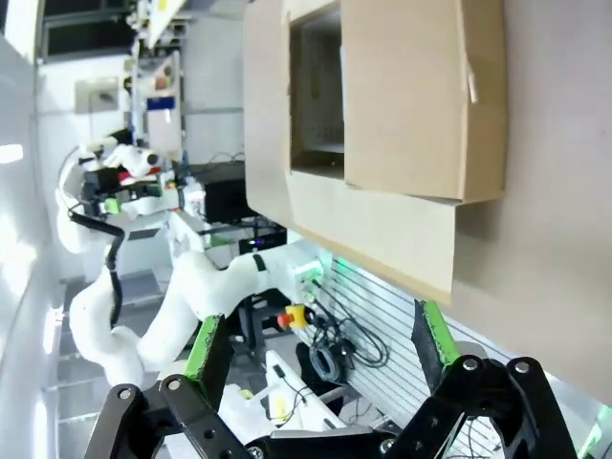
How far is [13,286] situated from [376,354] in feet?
13.18

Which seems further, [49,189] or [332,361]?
[49,189]

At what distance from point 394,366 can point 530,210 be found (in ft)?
1.88

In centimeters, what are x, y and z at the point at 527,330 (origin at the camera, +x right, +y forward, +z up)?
(27.9, 37.0, -11.9)

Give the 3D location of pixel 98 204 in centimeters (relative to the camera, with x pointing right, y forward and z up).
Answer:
(-35.6, 52.1, 5.5)

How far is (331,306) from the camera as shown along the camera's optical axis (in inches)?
39.08

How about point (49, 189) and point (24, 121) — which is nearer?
point (24, 121)

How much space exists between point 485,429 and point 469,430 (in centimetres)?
4.1

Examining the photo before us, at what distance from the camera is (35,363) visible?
297.5 cm

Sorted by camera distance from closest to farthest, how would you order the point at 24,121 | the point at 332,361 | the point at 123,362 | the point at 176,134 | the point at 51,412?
the point at 123,362 → the point at 332,361 → the point at 176,134 → the point at 51,412 → the point at 24,121

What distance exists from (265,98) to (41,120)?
5.80 metres

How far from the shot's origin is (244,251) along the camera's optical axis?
7.713 feet

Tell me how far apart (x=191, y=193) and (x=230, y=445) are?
80.76 inches

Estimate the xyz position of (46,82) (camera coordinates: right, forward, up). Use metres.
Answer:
(-4.392, 4.290, 2.598)

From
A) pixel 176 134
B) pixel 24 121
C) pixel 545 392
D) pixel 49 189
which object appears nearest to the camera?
pixel 545 392

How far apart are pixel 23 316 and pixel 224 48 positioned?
146.57 inches

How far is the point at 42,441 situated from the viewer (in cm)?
230.3

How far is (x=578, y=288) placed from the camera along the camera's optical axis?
1.000 ft

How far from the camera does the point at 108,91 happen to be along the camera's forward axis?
4.96m

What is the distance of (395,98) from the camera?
0.36 m

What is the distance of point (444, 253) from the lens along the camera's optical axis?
35.4cm

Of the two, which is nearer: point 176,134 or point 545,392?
point 545,392

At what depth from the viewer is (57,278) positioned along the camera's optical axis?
5044 mm
